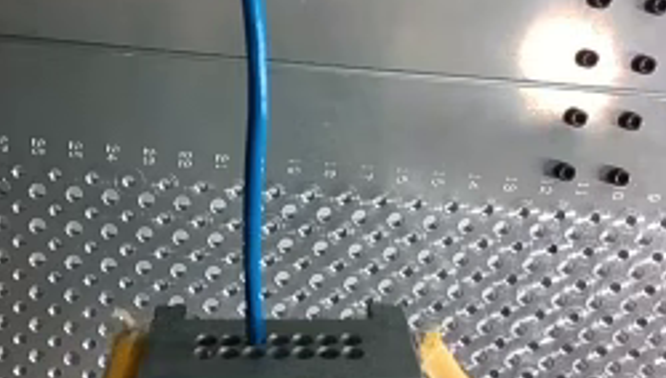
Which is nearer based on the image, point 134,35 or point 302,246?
point 134,35

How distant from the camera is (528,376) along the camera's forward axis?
0.49m

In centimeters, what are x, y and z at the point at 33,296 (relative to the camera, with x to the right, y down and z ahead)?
(-17.2, 6.2, 44.6)

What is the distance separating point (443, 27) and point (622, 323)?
0.20 m

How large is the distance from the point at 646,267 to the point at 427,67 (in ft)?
0.57

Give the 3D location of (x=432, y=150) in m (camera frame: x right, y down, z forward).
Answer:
(0.054, -0.021, 0.447)

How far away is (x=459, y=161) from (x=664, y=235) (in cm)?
12.6

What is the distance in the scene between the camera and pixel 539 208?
1.509ft

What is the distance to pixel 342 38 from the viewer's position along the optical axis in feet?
1.40

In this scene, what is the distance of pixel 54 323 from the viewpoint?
0.45 m

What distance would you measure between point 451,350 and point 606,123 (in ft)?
0.50

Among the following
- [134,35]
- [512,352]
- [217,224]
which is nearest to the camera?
[134,35]

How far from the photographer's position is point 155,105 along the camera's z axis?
0.43 metres

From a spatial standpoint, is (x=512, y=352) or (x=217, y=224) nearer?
(x=217, y=224)

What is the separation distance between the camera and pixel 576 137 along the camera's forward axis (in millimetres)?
452

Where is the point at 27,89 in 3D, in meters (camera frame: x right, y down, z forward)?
(-0.161, -0.053, 0.419)

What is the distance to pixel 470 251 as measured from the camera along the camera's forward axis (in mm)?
462

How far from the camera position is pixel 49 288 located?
44.4 centimetres

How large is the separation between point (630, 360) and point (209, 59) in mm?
302

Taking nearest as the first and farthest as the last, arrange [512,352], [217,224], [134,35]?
[134,35] → [217,224] → [512,352]

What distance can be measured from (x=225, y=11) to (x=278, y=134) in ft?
0.23

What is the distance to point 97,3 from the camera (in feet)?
1.35
